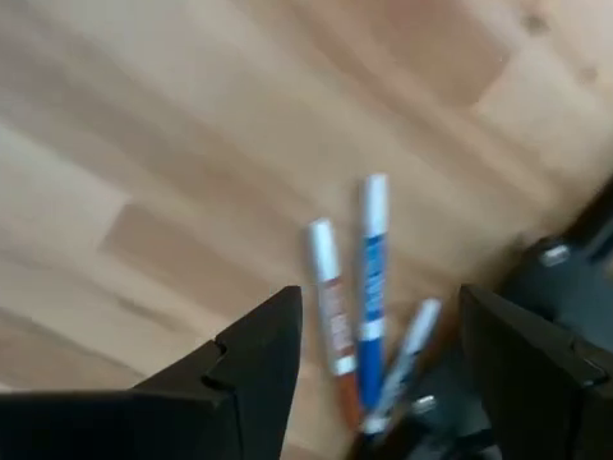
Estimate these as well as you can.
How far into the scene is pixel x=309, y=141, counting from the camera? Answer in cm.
Somewhere near 20.0 cm.
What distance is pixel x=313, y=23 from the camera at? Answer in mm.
It's 184 mm away.
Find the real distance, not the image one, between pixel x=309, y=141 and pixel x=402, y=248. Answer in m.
Just about 0.076 m.
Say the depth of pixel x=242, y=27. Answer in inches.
I'd say 7.2 in.
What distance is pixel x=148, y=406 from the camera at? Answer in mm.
The camera is 40 mm from pixel x=148, y=406.
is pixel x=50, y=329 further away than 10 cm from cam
yes
